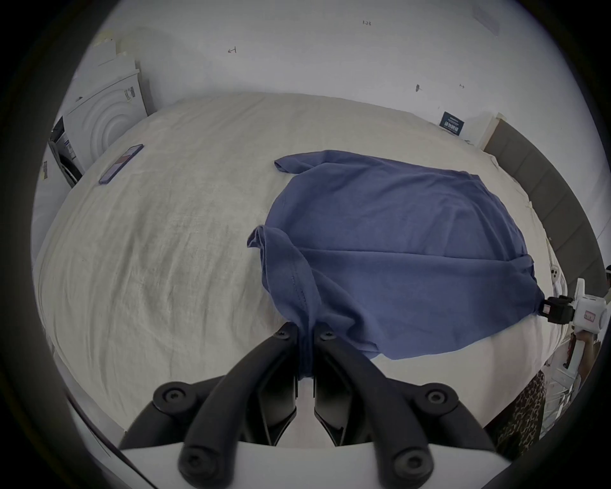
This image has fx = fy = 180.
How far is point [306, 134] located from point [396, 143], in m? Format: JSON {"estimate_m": 0.242}
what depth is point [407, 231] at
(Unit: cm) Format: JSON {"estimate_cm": 21.7}
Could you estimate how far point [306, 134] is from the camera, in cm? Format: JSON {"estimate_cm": 34.6}
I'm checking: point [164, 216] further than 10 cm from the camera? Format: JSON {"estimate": true}
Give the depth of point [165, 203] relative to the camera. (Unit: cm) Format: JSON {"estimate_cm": 21.6}
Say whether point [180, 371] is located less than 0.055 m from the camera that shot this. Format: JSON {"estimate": false}
